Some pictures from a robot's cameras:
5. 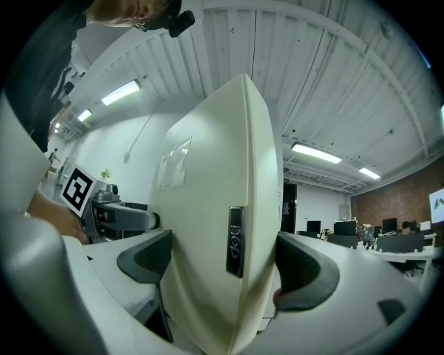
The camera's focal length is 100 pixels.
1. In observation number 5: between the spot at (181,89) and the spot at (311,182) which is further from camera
The spot at (311,182)
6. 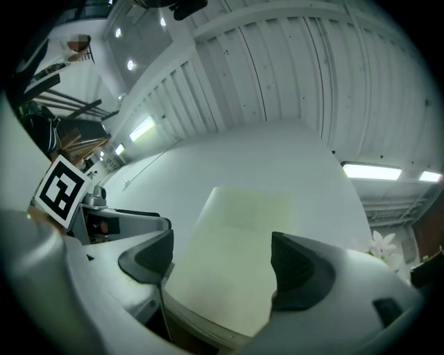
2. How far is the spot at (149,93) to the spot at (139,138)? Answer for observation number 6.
3.1 feet
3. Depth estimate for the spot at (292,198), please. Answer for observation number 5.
12.3 feet
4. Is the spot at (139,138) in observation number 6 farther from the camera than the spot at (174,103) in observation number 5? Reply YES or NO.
YES
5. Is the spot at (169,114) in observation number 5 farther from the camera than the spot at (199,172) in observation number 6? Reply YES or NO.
YES
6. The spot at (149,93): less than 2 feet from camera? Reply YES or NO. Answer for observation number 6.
NO
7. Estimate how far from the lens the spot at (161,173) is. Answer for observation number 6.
3.1 feet
